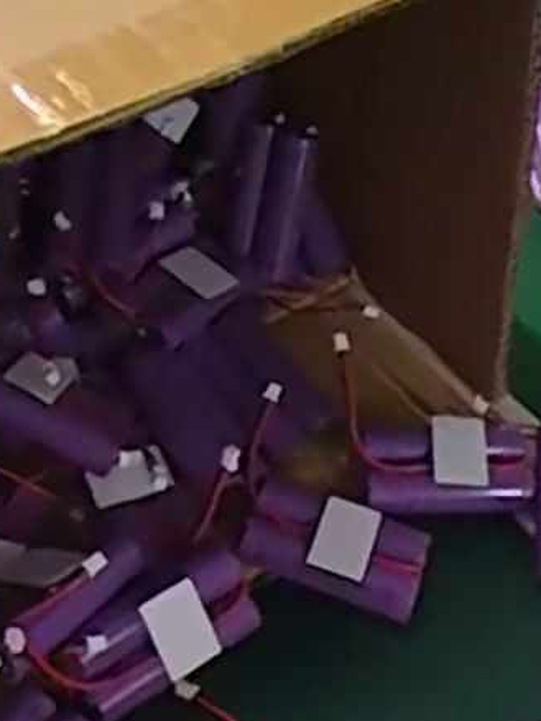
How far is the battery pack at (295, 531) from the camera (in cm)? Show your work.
Opposite edges: (247, 520), (420, 584)
Physical size ≈ 6.9 cm
Size in the image = √((420 - 247)² + (584 - 520)²) = 184 px
Focal length ≈ 1200 px
Distance = focal length · physical size / size in the image = 1200 · 6.9 / 184 = 45.0 cm
